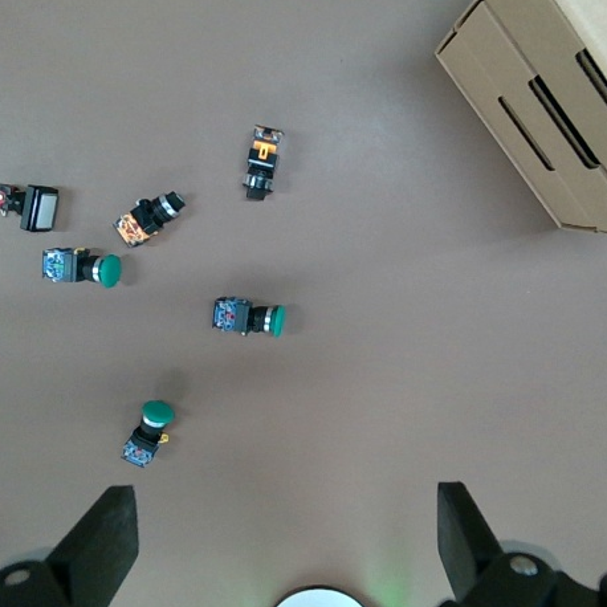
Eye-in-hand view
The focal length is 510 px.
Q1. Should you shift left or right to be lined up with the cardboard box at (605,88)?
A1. right

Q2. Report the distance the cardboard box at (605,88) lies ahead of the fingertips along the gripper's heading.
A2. 7.2 in

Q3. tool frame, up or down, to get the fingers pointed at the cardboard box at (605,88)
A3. up

